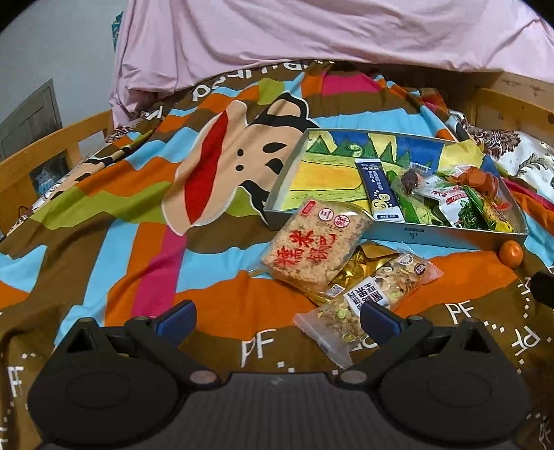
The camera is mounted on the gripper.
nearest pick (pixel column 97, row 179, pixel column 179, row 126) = pixel column 97, row 179
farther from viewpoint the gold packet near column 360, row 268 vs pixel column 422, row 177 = pixel column 422, row 177
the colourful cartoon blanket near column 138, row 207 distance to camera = 31.3cm
